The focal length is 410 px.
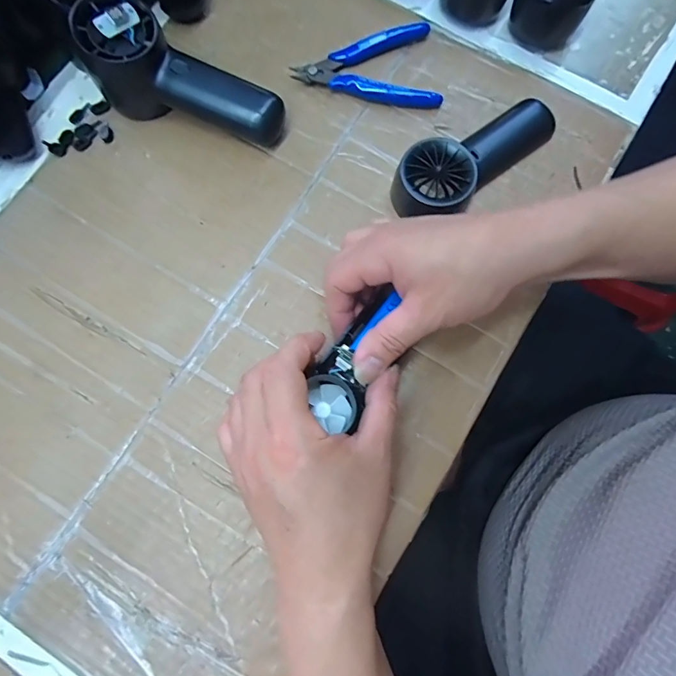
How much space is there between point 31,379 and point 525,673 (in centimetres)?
38.0

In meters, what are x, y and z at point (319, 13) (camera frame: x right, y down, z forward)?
(-0.016, -0.287, 0.362)

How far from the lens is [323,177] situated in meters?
0.330

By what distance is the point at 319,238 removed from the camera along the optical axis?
319 mm

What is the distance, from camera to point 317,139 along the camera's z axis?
33.7 cm

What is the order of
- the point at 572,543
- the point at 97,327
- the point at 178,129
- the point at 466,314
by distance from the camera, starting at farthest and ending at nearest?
the point at 178,129, the point at 97,327, the point at 572,543, the point at 466,314

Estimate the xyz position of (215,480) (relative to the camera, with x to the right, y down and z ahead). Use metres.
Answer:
(-0.083, 0.096, 0.276)

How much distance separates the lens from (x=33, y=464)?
0.277 m

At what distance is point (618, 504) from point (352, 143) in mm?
321

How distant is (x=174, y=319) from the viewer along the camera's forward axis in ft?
0.987

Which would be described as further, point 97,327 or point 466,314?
point 97,327

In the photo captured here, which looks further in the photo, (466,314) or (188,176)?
(188,176)

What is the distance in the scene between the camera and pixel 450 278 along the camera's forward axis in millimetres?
226

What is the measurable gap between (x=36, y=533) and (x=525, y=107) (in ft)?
1.555

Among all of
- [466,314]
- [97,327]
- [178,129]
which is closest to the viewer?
[466,314]

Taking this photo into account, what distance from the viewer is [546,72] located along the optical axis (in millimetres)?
356

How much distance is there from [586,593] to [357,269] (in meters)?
0.236

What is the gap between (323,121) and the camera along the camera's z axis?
0.340m

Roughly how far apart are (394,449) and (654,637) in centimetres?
16.0

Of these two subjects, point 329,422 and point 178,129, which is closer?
point 329,422

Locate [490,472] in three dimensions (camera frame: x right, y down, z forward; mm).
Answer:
(146, 128, 388)

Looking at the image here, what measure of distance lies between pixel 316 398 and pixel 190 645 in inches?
6.87

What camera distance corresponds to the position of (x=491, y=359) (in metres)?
0.300
